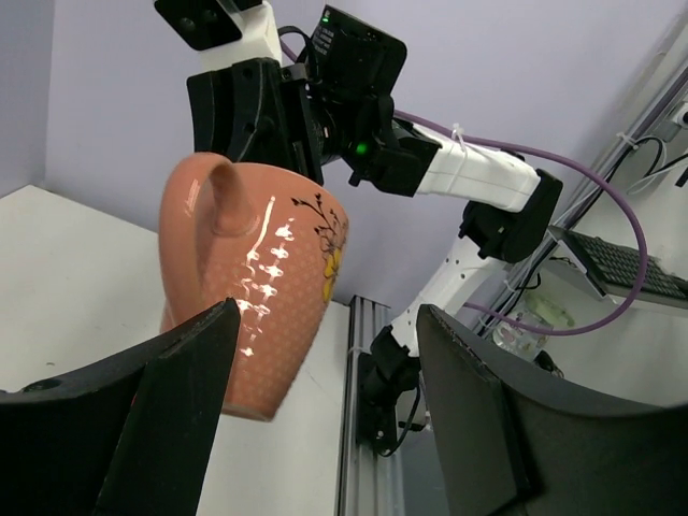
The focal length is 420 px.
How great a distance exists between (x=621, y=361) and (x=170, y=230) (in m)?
1.270

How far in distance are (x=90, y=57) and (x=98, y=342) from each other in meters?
0.519

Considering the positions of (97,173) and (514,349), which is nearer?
(97,173)

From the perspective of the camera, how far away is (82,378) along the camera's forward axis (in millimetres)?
79

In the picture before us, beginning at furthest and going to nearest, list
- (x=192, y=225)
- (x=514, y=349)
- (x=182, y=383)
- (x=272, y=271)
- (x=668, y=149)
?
1. (x=514, y=349)
2. (x=668, y=149)
3. (x=272, y=271)
4. (x=192, y=225)
5. (x=182, y=383)

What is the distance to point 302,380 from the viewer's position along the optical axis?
0.714 meters

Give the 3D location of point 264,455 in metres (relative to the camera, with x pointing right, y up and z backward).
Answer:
(-0.106, -0.267, -0.574)

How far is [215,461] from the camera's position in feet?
1.764

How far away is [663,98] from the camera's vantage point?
0.718m

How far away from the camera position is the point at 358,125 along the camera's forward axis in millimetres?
347

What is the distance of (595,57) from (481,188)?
476 mm

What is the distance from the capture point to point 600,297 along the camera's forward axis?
0.738 meters

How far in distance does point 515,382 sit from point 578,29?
0.832 meters

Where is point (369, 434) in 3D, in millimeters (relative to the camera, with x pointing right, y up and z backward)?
(42, -272, -656)

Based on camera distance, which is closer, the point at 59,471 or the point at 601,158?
the point at 59,471

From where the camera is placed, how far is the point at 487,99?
762mm

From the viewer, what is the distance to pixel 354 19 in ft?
0.959

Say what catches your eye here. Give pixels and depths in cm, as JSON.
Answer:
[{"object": "cup", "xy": [253, 289], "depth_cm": 16.9}]
